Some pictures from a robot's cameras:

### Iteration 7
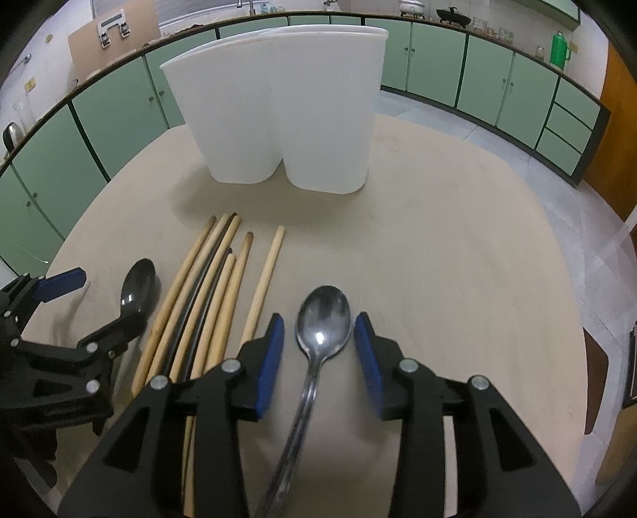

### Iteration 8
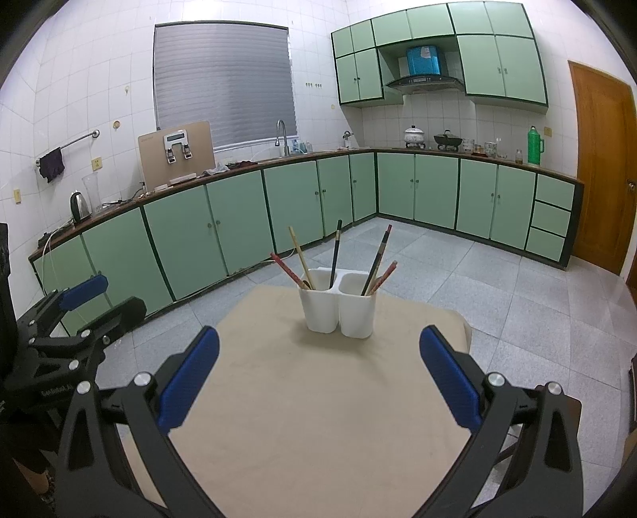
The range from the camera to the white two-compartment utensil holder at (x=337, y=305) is 46.5 cm.
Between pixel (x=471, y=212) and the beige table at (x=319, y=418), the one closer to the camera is the beige table at (x=319, y=418).
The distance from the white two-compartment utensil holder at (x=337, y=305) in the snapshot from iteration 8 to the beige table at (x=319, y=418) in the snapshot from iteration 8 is 21.6 cm.
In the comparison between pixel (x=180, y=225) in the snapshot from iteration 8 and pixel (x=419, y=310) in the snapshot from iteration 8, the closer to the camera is pixel (x=419, y=310) in the snapshot from iteration 8.
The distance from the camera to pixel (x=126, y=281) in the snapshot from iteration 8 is 118.4 cm.
